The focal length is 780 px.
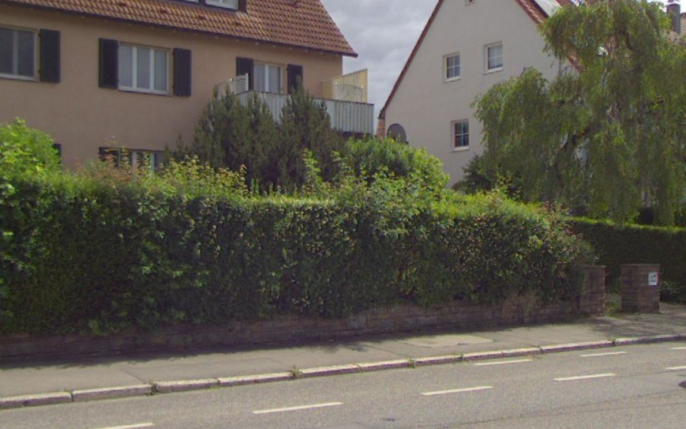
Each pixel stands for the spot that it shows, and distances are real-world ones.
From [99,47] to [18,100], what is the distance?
2.62m

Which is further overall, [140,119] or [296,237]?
[140,119]

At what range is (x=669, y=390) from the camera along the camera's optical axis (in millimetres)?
8272

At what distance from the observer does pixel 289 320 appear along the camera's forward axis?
11823 millimetres

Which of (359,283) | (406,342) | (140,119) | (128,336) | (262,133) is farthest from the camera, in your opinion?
(140,119)

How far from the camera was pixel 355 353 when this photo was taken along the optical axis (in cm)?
1042

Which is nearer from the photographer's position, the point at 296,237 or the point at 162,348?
the point at 162,348

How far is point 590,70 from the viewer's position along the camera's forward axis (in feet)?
64.1

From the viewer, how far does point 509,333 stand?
12762 millimetres

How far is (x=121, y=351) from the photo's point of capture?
10096 mm

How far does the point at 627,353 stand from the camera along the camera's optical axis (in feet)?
37.5

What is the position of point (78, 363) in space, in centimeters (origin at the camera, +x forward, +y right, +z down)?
(936, -325, 175)

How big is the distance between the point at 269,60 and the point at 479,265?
12.6m

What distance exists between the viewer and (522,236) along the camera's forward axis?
566 inches

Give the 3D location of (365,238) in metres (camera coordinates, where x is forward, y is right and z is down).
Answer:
(12.36, 0.34, 0.36)

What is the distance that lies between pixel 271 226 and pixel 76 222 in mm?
2817

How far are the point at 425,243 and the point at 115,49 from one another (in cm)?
1245

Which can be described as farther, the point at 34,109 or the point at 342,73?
the point at 342,73

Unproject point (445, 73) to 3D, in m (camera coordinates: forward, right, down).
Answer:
(34.97, 4.53, -6.05)

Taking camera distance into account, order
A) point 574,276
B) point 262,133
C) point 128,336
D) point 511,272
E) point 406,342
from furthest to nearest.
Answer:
1. point 262,133
2. point 574,276
3. point 511,272
4. point 406,342
5. point 128,336

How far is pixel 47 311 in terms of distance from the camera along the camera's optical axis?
968 cm

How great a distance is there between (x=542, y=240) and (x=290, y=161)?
209 inches

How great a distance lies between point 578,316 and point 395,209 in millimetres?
4853
